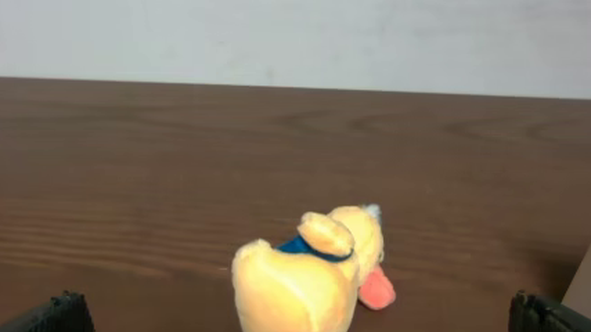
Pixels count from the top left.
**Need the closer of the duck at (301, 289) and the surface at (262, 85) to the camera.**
The duck at (301, 289) is nearer the lens.

